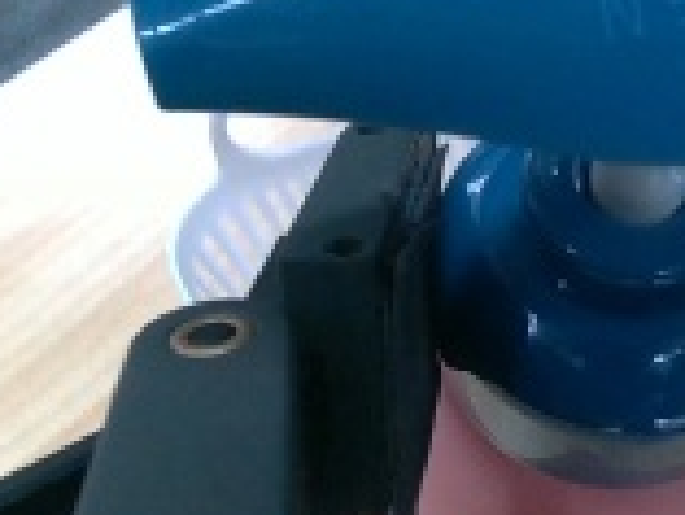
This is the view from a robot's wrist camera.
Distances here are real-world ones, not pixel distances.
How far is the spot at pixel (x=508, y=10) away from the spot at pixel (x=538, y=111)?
0.7 centimetres
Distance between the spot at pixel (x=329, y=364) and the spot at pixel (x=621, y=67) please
3.7 centimetres
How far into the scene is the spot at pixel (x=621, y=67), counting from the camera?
5.8 centimetres
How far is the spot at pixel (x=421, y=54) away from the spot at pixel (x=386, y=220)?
2.5 centimetres
